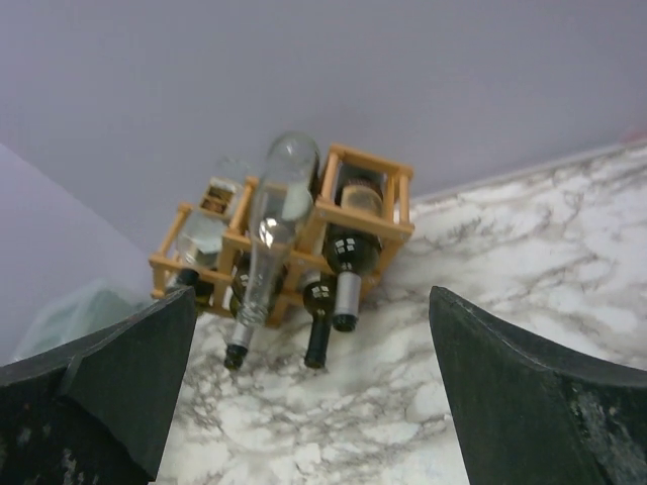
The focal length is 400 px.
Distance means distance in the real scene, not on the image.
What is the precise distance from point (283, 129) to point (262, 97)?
0.224ft

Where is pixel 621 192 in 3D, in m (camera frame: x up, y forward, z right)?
(0.076, 0.560, 0.422)

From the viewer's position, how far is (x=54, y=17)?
61.3 centimetres

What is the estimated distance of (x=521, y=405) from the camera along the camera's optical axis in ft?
0.25

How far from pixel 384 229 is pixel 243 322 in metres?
0.20

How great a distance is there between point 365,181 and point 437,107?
0.600 ft

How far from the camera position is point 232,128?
722mm

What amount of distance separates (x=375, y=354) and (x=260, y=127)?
43.7 centimetres

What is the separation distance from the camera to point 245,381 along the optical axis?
0.68 meters

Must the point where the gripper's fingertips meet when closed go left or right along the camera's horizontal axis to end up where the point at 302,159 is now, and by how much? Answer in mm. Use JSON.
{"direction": "left", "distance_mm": 28}

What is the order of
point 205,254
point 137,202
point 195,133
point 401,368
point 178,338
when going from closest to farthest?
point 178,338 < point 401,368 < point 205,254 < point 195,133 < point 137,202

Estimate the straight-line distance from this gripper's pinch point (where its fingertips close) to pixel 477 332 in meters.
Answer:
0.07

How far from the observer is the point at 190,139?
755 millimetres

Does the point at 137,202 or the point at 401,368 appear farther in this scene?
the point at 137,202

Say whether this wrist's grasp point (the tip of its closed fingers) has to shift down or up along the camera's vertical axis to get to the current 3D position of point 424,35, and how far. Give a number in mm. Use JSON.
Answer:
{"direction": "up", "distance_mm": 312}

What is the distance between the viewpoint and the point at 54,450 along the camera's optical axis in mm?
73

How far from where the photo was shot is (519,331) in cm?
9.8

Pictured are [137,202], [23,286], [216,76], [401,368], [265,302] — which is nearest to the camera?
[265,302]

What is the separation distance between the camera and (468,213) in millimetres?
676

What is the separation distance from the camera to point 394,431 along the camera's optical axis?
19.81 inches

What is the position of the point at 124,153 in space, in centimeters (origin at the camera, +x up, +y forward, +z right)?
(19.0, 80.7, -41.4)

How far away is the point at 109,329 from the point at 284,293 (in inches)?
20.89

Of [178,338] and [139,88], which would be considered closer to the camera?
[178,338]

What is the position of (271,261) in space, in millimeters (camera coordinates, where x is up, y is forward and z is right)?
(-19, 476, -66)

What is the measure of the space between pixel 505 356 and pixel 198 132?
750 mm

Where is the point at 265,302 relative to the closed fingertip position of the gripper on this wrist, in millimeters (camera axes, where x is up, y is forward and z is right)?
(-45, 297, -63)
